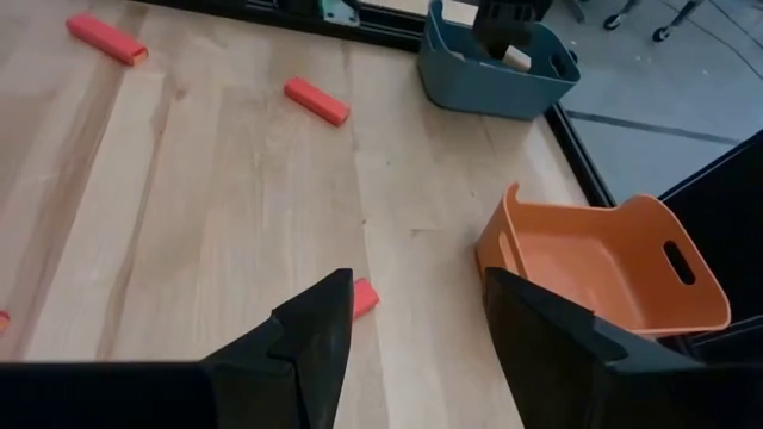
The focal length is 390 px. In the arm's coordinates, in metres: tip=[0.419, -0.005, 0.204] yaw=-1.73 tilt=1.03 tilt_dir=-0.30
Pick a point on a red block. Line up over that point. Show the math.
Red block: at (363, 297)
Where the gripper would land: (328, 417)
Offset right in the picture ~ 0.018 m
Offset up in the picture ~ 0.087 m
Picture right, in the arm's axes = (cos(yaw), sin(yaw)) = (cos(-1.73), sin(-1.73)) = (-0.159, -0.987)
Picture up, in the arm's axes = (-sin(yaw), cos(yaw)) = (0.987, -0.159)
Move = offset right * picture right + offset up * picture up = 0.018 * (-0.159, -0.987) + 0.087 * (0.987, -0.159) = (0.083, -0.032) m
Goal = tip + move = (0.419, -0.005) + (0.083, -0.032) = (0.502, -0.037) m
Distance to move = sqrt(0.083**2 + (-0.032)**2) = 0.089 m
Lined up before the move (within 0.02 m)? 0.089 >= 0.02, so no
